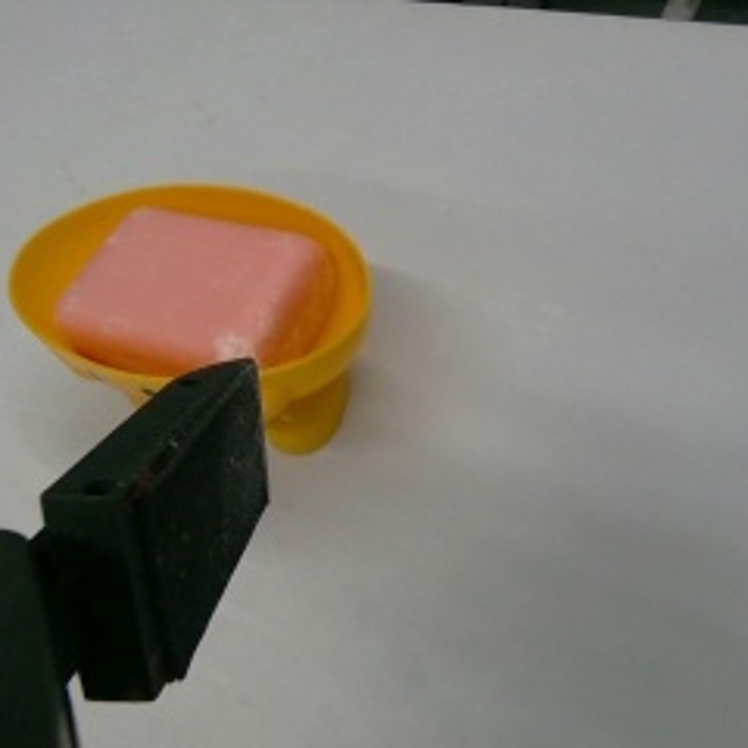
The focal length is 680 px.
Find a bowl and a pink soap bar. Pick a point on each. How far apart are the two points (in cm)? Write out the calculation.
Bowl: at (306, 381), depth ≈ 19.2 cm
Pink soap bar: at (201, 291), depth ≈ 20.2 cm
Difference in the image plane ≈ 4.3 cm
Depth difference = 20.2 − 19.2 = 1.0 cm
Straight-line distance = √(difference in the image plane² + depth difference²) = √(4.3² + 1.0²) = 4.4 cm
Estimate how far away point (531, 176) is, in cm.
29.3
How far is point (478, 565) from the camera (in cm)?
20.2
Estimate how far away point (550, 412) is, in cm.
22.8
